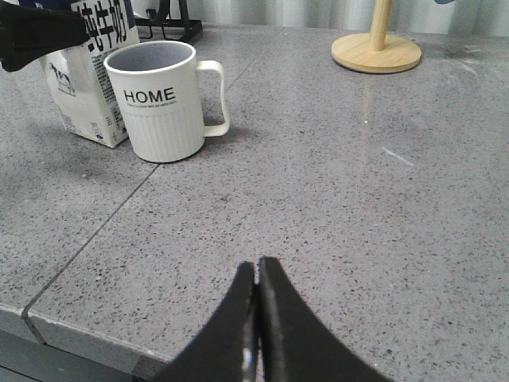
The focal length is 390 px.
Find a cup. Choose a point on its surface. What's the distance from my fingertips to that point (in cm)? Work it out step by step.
Where the fingertips would meet: at (262, 289), depth: about 11.7 cm
Cup: at (153, 75), depth: about 33.0 cm
Ahead = object depth - fingertip depth = 33.0 - 11.7 = 21.3 cm
Right of the fingertips: about -8.6 cm
Down from the fingertips: about -12.1 cm
Distance = sqrt(ahead^2 + right^2 + down^2) = sqrt(21.3^2 + (-8.6)^2 + (-12.1)^2) = 26.0 cm
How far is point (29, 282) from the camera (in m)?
0.283
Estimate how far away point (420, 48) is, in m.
0.568
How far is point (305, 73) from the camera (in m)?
0.551
